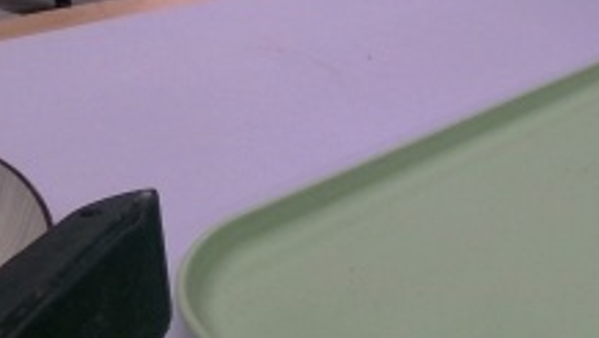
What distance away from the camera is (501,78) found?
31.1 cm

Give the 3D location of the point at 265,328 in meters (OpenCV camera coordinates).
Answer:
(-0.009, 0.046, 0.174)

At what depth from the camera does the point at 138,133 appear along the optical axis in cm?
26.9

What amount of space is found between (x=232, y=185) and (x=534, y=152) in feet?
0.421

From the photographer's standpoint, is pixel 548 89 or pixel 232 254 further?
pixel 548 89

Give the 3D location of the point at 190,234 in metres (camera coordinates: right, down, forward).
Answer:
(-0.037, 0.023, 0.212)

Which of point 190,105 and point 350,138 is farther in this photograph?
point 190,105

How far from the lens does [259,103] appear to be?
0.292 metres

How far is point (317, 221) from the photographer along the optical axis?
212 mm

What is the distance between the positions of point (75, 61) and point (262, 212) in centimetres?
17.9

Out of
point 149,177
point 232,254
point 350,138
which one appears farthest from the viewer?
point 350,138

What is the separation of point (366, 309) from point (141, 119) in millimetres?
150

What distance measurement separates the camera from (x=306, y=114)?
28.1cm

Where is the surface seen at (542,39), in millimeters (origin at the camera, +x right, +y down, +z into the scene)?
(152, -81, 357)

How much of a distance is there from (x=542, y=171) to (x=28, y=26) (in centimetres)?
35.6

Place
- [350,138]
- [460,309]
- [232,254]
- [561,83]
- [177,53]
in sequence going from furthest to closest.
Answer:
[177,53] > [561,83] > [350,138] > [232,254] > [460,309]

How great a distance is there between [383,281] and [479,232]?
0.043 m

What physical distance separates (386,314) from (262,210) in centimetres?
5.6

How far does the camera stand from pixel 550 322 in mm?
170

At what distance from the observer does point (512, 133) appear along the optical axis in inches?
10.21

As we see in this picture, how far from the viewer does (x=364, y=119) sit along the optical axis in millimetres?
277

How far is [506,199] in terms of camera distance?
0.221 m

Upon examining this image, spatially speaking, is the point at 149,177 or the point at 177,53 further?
the point at 177,53
